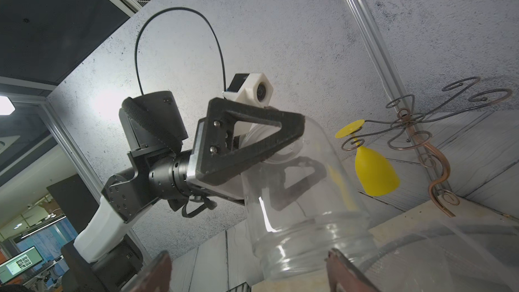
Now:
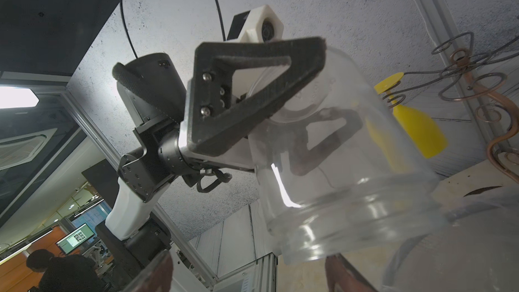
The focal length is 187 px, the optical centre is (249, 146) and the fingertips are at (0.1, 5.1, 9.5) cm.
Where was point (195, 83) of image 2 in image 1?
[207, 127]
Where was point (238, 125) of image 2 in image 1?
[239, 164]
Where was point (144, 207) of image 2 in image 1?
[123, 227]
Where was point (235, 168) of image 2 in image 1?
[224, 197]
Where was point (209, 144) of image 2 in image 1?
[213, 176]
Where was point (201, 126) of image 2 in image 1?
[210, 161]
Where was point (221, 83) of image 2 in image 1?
[226, 129]
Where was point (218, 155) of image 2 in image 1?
[217, 185]
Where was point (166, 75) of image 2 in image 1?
[168, 110]
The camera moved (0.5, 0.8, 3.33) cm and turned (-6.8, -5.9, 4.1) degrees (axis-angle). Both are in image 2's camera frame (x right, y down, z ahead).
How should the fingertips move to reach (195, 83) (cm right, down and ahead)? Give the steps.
Same point in image 1: (207, 127)
Lens distortion: small, but non-square pixels can throw off triangulation
Depth ≈ 10.4 cm
Right of the camera ≈ -3.0 cm
Down from the camera ≈ -3.3 cm
Offset = (right, down, depth) − fingertips = (-3.0, -3.3, 10.4) − (0.1, 5.1, 9.5) = (-3.1, -8.4, 0.9) cm
Between the fingers? no
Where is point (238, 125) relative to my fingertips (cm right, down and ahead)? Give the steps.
Same point in image 1: (239, 164)
Lens distortion: small, but non-square pixels can throw off triangulation
Depth ≈ 9.2 cm
Right of the camera = (x − centre x) × depth / focal length = (238 − 249) × 9.2 / 187 = -0.5 cm
Down from the camera = (y − centre y) × depth / focal length = (125 − 146) × 9.2 / 187 = -1.0 cm
Offset = (right, down, depth) − fingertips = (-0.5, -1.0, 9.2) − (0.1, 5.1, 9.5) = (-0.6, -6.1, -0.3) cm
Between the fingers? no
